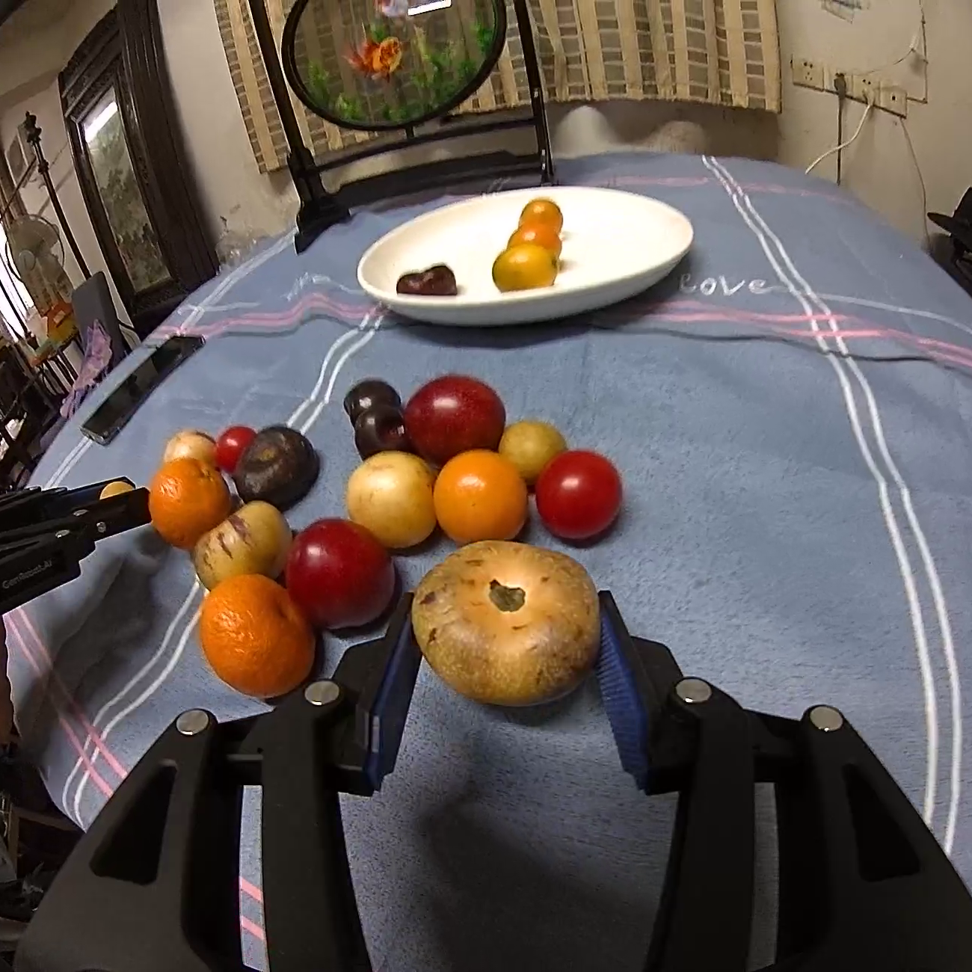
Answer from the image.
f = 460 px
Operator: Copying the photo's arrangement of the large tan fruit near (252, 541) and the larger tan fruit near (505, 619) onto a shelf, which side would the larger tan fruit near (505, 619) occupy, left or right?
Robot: right
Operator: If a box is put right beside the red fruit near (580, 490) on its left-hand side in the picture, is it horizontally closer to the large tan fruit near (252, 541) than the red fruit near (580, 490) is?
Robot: yes
